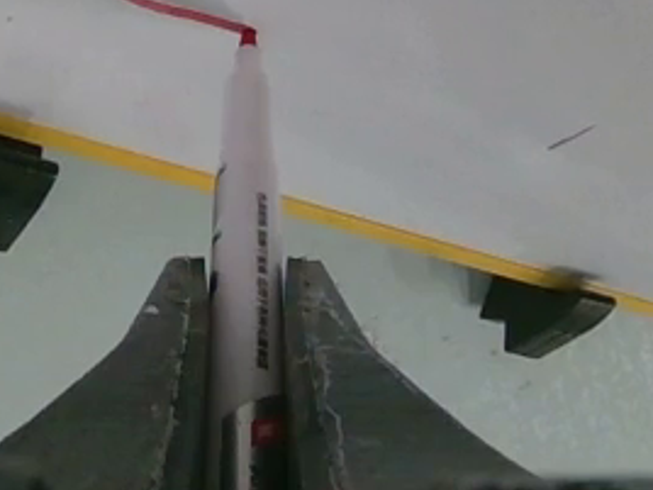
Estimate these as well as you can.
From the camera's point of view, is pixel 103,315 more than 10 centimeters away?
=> yes
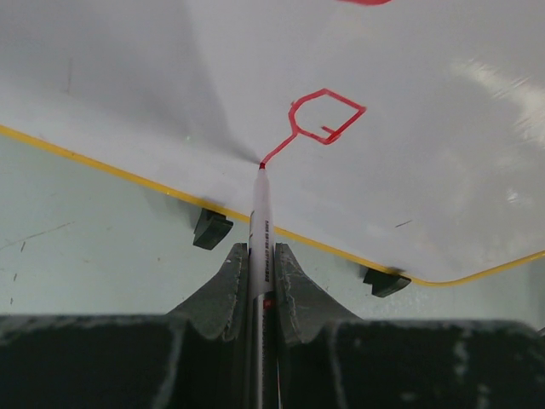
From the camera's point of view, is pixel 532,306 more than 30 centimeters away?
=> yes
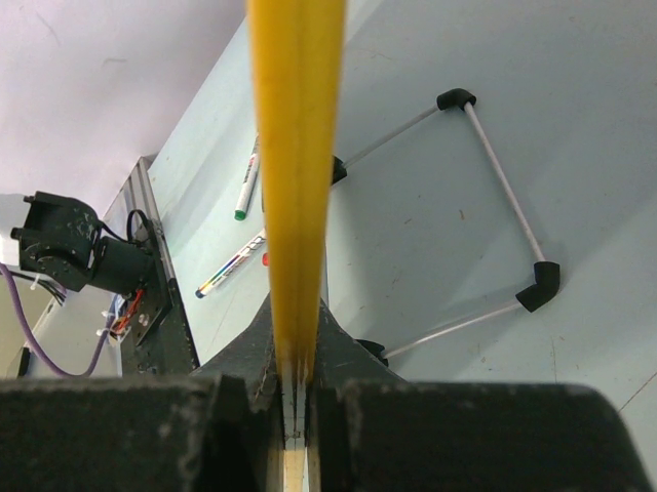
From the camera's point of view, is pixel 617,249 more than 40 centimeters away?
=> no
